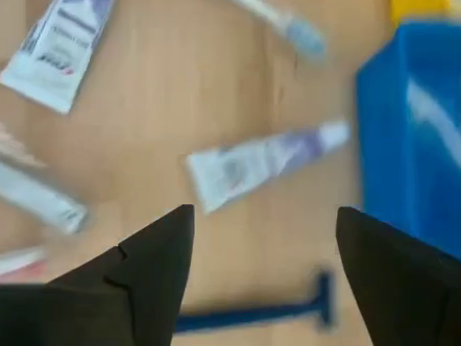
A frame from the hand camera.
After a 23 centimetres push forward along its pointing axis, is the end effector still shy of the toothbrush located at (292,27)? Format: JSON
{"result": false}
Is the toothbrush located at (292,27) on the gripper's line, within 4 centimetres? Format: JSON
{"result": false}
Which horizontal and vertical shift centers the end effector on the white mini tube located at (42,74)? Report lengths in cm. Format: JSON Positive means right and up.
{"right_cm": -11.5, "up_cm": 3.6}
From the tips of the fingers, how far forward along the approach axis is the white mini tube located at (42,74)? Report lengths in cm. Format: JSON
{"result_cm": 8.7}
